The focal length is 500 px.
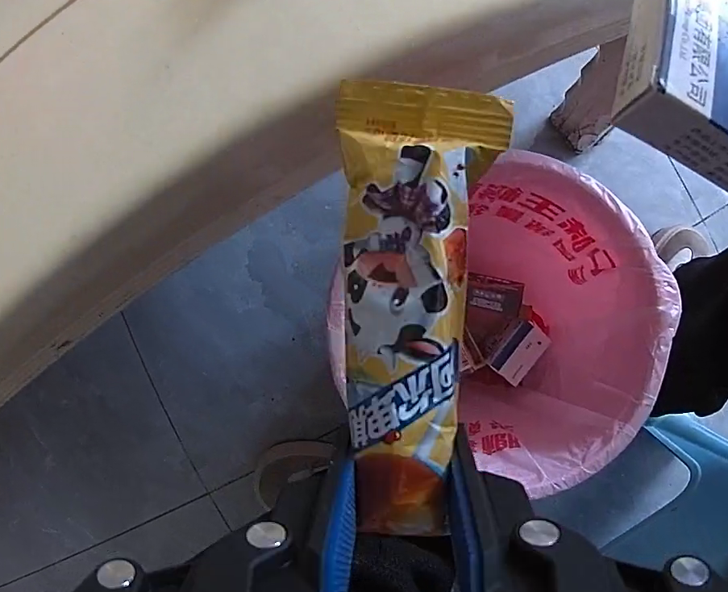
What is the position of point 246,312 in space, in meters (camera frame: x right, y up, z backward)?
(-0.150, -0.020, -0.621)

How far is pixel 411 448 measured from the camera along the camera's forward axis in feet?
0.326

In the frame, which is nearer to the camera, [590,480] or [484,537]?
[484,537]

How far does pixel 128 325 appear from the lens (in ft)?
2.057

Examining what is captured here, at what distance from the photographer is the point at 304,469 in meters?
0.534

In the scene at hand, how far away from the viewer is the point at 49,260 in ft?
0.505

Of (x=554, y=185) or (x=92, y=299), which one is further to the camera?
(x=554, y=185)

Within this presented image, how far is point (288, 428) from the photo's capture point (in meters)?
0.603

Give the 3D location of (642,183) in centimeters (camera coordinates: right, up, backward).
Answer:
(39.0, 16.5, -61.0)

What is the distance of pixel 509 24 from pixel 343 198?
474 millimetres

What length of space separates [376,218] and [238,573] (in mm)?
73

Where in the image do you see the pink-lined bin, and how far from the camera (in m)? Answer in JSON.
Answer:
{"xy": [573, 319], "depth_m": 0.468}

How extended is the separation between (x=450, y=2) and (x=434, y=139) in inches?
3.67

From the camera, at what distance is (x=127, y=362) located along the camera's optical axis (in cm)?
62.2

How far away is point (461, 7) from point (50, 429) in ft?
2.456

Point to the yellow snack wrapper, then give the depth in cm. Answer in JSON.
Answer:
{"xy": [408, 295], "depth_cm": 10.0}

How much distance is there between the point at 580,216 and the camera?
37.4 centimetres

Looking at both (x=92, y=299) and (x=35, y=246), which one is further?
(x=92, y=299)

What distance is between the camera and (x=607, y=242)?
365mm
